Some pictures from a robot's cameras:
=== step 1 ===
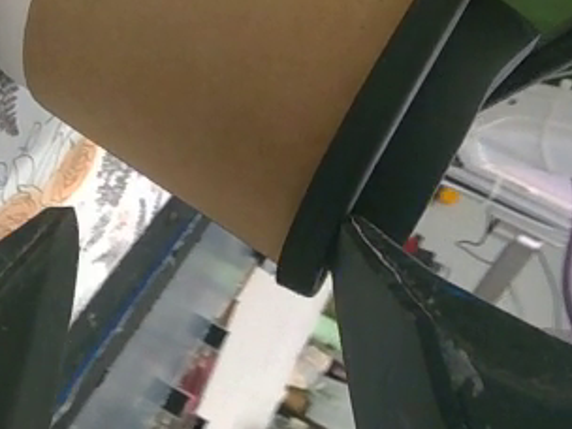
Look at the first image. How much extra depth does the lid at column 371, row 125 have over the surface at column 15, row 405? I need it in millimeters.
27

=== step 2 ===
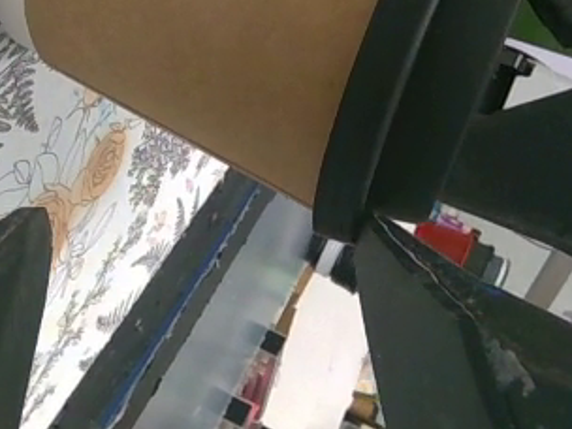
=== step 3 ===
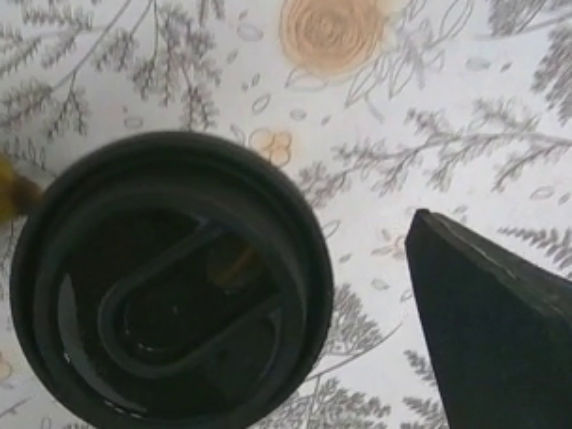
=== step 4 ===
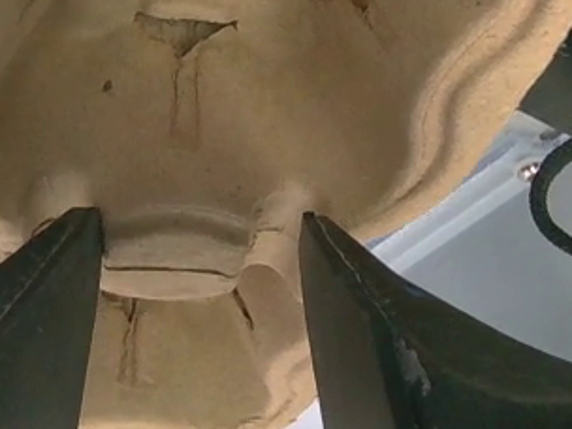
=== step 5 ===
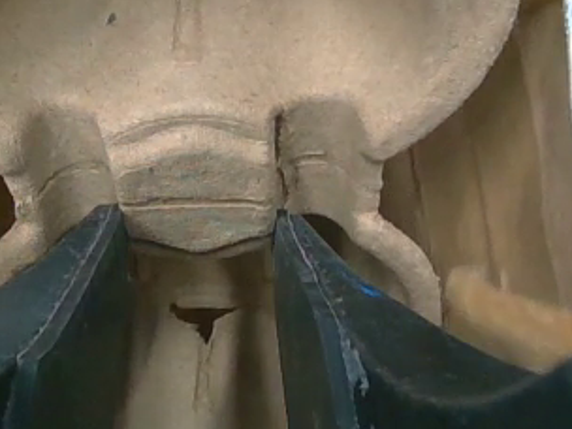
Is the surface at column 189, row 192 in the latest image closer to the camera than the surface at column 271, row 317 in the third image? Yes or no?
Yes

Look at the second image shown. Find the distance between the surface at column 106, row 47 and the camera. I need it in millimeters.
149

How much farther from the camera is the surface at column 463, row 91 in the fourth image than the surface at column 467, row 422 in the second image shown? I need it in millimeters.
33

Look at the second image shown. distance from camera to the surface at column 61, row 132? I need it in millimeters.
215

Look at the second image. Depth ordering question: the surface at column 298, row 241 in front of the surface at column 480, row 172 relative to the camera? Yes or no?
No

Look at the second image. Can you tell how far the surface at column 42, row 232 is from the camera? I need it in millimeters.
142

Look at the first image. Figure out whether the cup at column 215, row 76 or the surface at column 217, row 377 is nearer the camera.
cup at column 215, row 76

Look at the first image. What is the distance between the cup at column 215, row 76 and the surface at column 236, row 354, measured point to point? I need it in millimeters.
1150

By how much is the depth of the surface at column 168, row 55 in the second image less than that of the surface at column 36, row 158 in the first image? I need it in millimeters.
81

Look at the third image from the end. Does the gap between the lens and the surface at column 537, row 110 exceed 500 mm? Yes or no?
No

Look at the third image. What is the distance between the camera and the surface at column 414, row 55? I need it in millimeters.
287

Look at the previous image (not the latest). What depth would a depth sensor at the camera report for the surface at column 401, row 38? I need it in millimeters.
133

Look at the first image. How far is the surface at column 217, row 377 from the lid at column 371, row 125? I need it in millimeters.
1134

